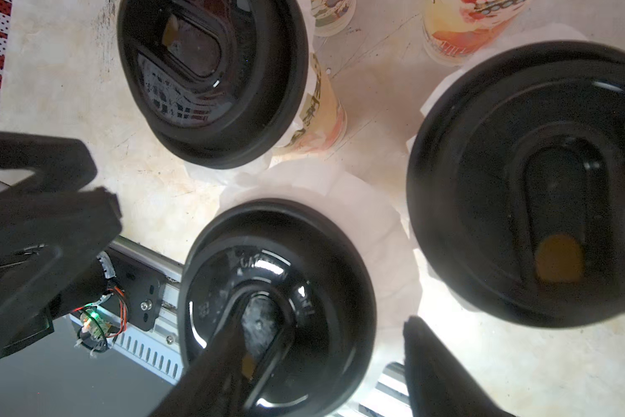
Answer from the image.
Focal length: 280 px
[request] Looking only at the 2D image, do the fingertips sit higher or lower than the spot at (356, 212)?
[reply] Lower.
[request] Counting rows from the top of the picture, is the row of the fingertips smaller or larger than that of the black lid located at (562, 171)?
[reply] Larger.
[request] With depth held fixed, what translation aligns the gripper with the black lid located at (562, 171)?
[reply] Right 75 millimeters / up 52 millimeters.
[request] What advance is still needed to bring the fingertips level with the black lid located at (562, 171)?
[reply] 19 millimeters.
